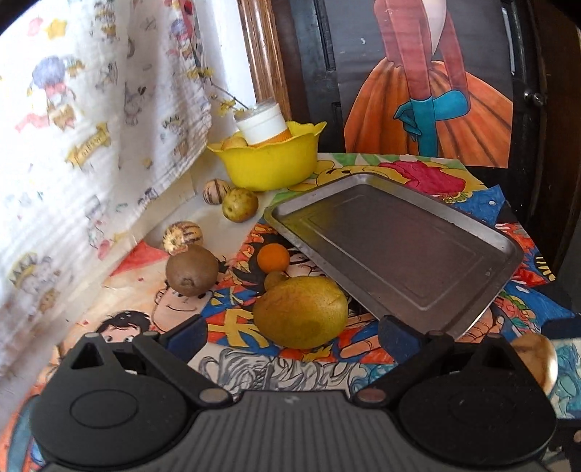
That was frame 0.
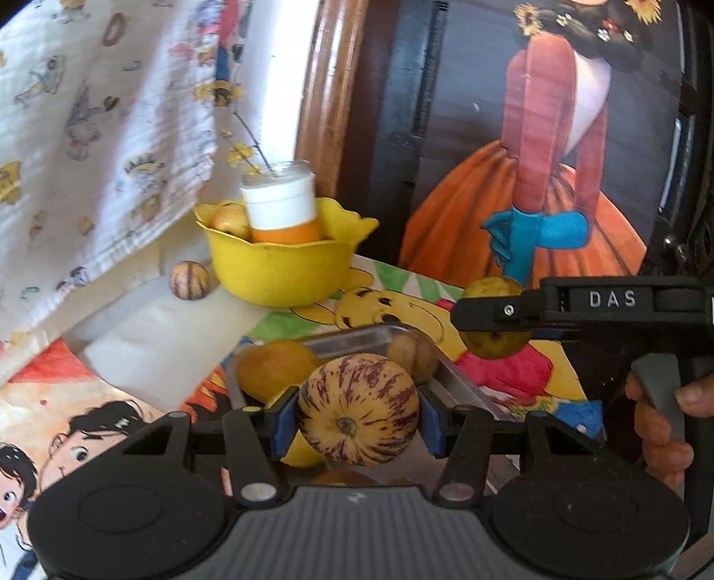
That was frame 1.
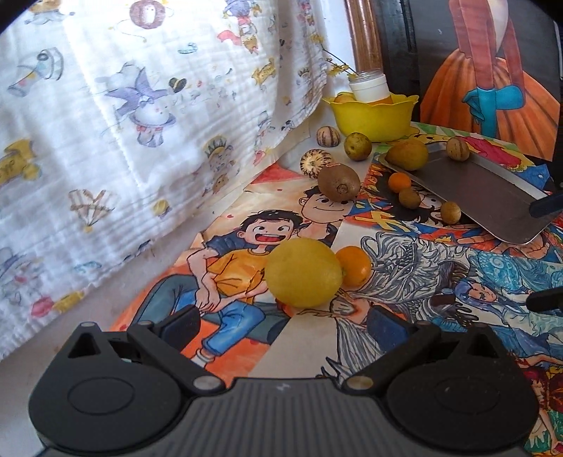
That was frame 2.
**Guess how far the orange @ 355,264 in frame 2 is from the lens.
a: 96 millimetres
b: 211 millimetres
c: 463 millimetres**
b

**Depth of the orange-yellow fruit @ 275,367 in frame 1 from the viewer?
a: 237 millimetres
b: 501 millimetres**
a

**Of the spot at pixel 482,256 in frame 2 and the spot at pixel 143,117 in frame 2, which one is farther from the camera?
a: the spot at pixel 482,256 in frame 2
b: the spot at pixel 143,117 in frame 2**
a

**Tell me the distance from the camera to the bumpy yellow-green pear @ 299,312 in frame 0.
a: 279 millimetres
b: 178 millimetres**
b

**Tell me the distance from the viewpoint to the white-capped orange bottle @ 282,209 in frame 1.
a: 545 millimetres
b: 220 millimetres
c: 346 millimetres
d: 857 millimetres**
c

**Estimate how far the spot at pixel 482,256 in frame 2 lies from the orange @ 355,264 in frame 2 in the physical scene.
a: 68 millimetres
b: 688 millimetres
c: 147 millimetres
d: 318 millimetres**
c

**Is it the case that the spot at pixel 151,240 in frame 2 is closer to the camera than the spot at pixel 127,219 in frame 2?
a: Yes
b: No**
b

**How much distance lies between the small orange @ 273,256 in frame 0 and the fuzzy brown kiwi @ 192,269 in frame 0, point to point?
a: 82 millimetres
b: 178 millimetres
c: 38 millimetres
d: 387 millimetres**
a

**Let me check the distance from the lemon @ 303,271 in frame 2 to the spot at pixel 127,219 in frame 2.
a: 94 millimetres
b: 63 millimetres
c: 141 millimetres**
c

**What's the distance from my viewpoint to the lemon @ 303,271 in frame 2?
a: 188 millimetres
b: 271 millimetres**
a

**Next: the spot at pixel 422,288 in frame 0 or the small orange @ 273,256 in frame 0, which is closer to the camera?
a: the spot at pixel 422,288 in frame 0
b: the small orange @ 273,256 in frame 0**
a

